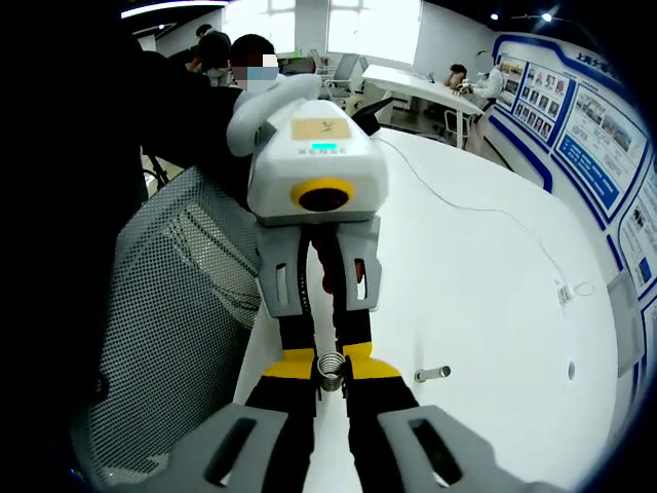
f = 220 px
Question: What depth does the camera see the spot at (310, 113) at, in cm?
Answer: Roughly 8.3 centimeters

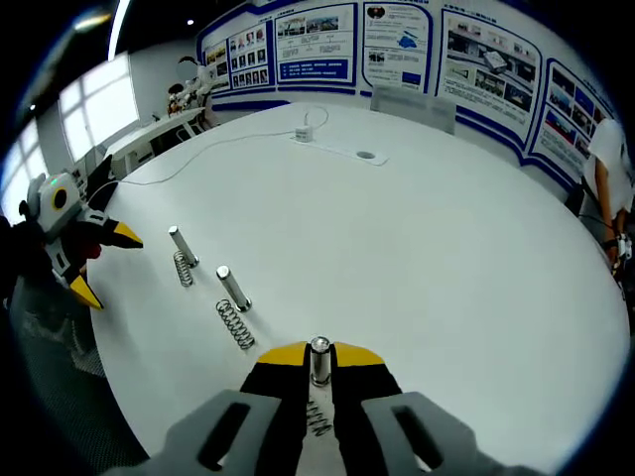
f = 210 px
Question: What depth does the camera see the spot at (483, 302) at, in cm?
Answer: Roughly 18.3 centimeters

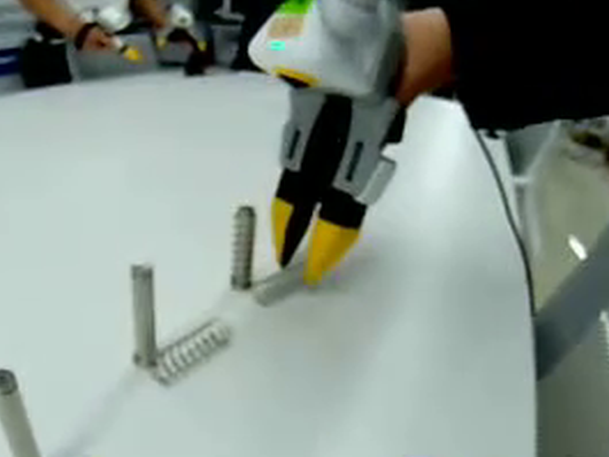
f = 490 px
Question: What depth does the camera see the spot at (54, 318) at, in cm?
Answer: Roughly 26.8 centimeters

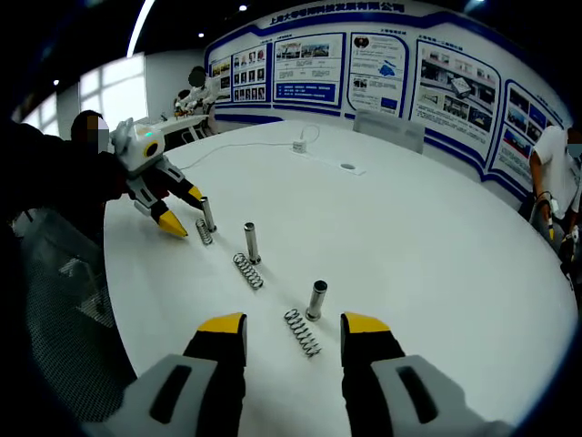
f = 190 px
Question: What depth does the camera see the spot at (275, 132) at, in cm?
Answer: Roughly 81.2 centimeters

